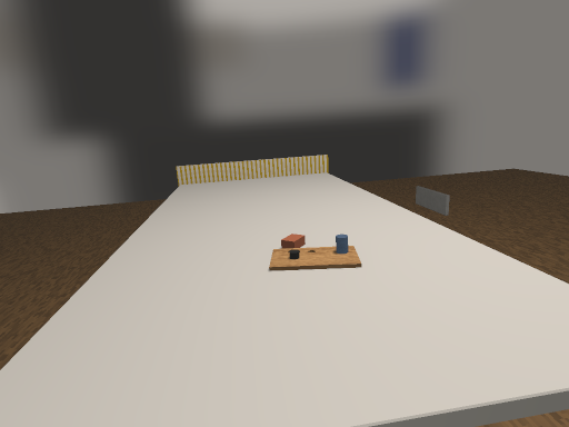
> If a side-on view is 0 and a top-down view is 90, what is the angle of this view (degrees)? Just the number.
14
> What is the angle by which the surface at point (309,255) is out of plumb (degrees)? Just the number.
89
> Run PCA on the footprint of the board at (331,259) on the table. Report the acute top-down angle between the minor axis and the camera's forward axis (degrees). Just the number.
3
